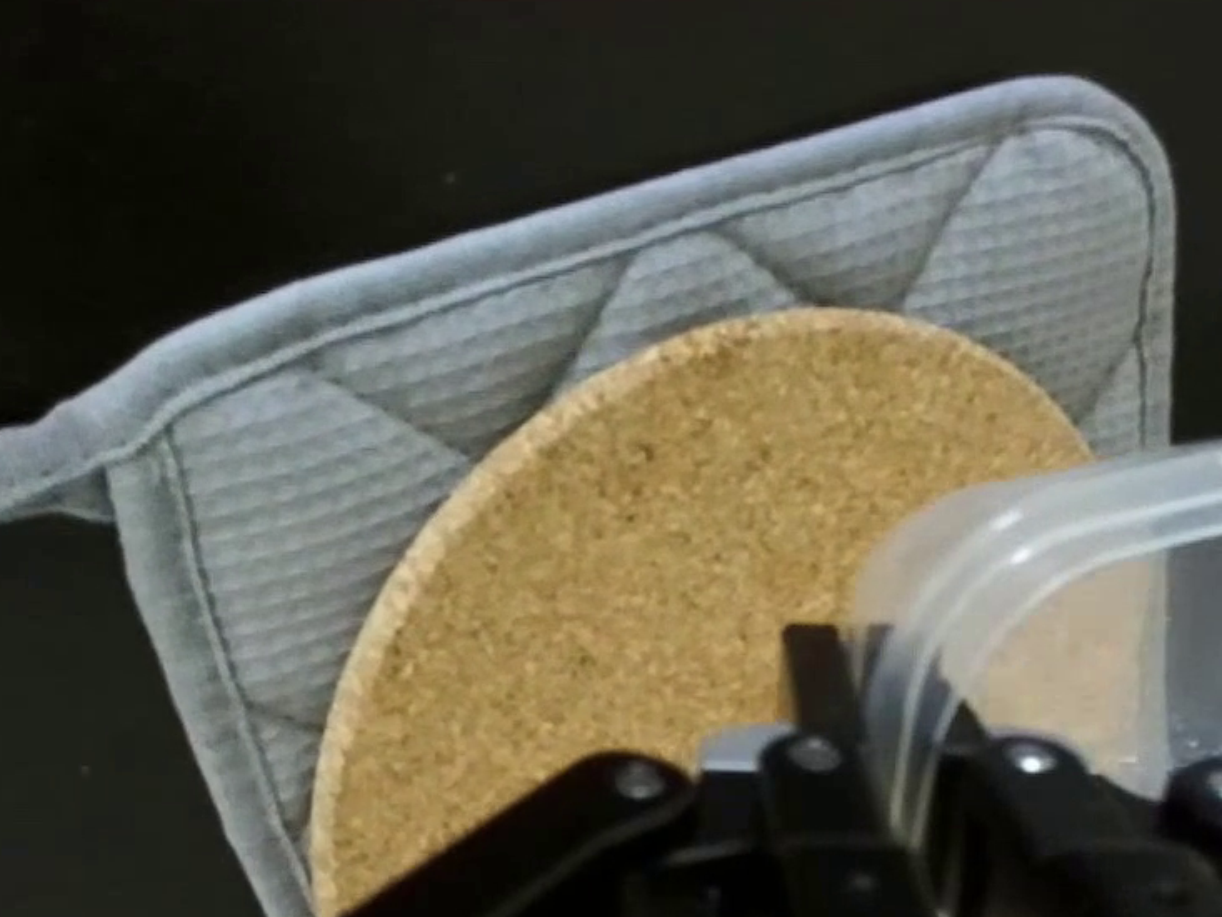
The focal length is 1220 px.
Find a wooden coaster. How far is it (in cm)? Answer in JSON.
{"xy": [662, 527], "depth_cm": 20.8}
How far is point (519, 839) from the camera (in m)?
0.112
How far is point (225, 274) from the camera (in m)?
0.180
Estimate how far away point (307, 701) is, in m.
0.203
